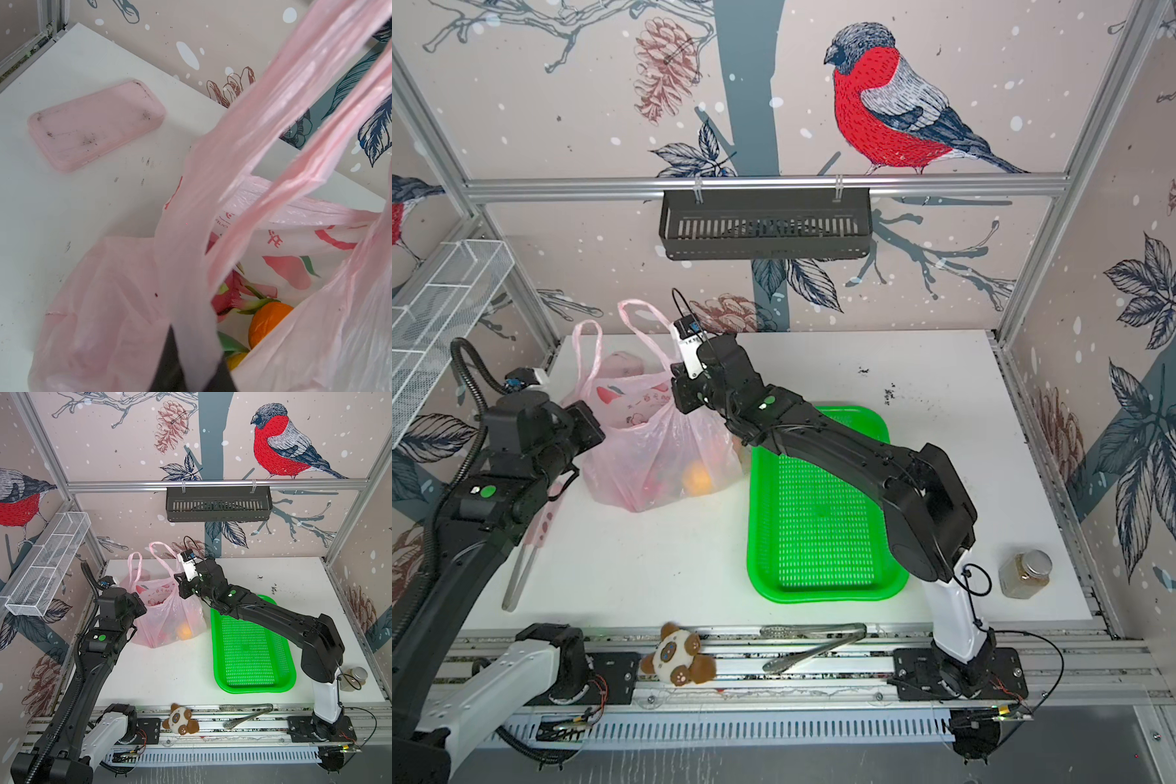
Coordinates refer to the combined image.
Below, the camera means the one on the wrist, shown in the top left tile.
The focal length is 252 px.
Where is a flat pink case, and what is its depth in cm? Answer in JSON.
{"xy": [96, 124], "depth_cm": 37.7}
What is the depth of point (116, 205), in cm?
36.3
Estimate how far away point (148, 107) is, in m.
0.43
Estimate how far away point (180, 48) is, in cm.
51.8
